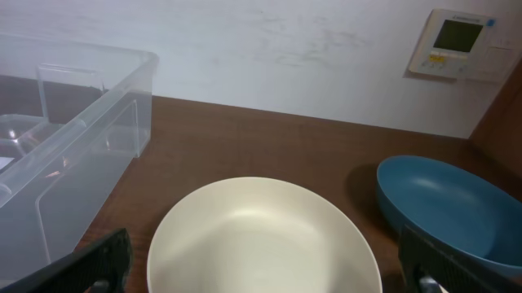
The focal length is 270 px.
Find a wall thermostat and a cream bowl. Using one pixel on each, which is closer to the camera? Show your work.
Wall thermostat: pixel (458, 45), depth: about 55.4 cm
Cream bowl: pixel (261, 239), depth: about 30.4 cm
Compare the depths: 30.4 < 55.4
Closer: cream bowl
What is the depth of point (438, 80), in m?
0.600
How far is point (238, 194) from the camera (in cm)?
31.9
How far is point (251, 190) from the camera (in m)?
0.322
